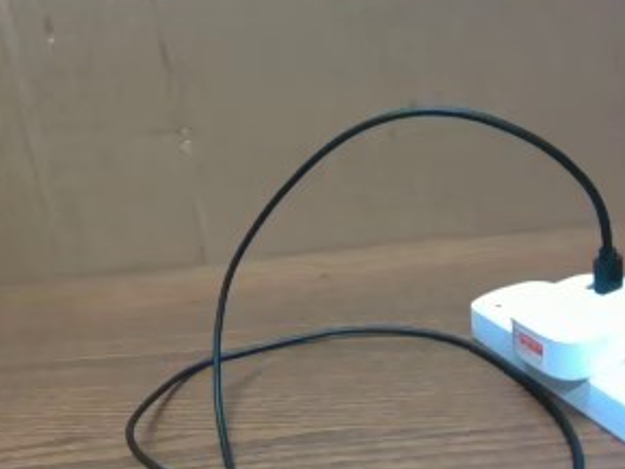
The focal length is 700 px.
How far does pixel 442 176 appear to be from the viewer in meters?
0.618

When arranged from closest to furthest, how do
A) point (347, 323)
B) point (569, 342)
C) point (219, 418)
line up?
1. point (569, 342)
2. point (219, 418)
3. point (347, 323)

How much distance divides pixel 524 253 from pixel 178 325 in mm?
278

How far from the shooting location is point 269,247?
64.9cm

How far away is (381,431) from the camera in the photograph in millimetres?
403

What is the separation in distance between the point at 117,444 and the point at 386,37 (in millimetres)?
372

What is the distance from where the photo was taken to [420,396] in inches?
16.83

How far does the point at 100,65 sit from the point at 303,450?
0.385 m

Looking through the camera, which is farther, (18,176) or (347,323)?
(18,176)

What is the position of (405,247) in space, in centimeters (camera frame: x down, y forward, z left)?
(1.2, 63.0, -7.7)

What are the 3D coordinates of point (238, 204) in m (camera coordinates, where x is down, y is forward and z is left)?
(-0.027, 0.637, 0.068)

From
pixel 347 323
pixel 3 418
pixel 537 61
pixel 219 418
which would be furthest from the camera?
pixel 537 61

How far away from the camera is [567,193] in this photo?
617 mm

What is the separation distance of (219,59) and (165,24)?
2.10 inches

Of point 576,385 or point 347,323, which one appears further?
point 347,323

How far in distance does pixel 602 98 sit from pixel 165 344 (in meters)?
0.383

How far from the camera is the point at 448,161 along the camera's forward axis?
0.613 metres

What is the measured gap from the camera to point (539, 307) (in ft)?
1.322

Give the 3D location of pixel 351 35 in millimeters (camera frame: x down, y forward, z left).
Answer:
(-157, 582, -28)

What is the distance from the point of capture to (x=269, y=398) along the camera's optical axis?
0.442m

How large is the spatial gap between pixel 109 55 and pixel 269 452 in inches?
14.86

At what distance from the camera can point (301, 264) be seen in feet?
2.050

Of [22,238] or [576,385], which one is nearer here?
[576,385]
